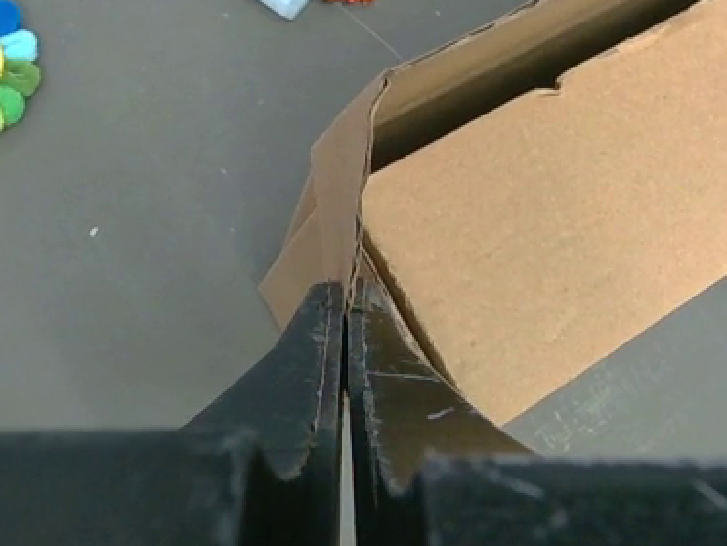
Estimate depth: the point at 212,71. Roughly is fine.
36 centimeters
In this photo, does the point at 69,28 lie less than 20 centimeters from the point the shot was taken from? Answer yes or no.
no
Under 10 centimeters from the camera, the point at 157,273? Answer yes or no.
no
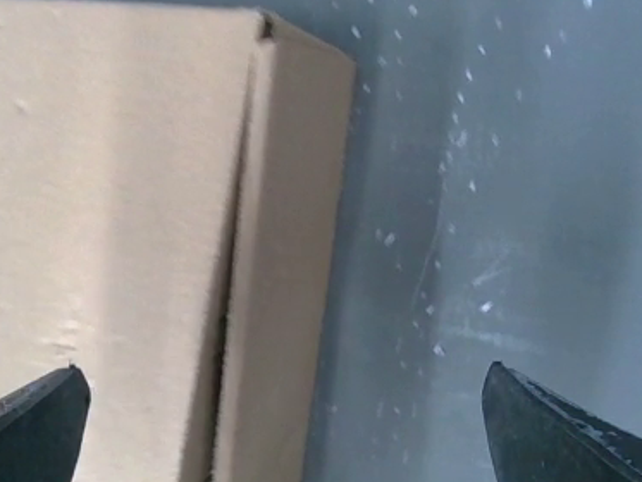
Estimate depth: the point at 86,322. Roughly is fine.
19 centimeters
In this photo, does the point at 200,16 lie less than 10 centimeters from the point the shot was taken from? Answer yes or no.
no
Under 37 centimeters from the camera, the point at 556,248? Answer yes or no.
yes
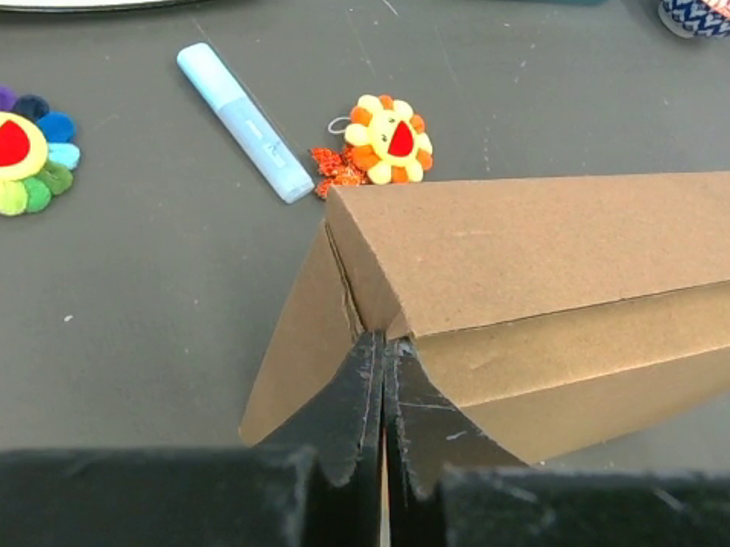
Estimate depth: the point at 156,145. Roughly is fine.
36 centimeters
In this photo, does the point at 379,80 lie less than 30 centimeters from the point the shot was taken from? Answer yes or no.
no
Under 27 centimeters from the camera, the point at 597,453? Answer yes or no.
no
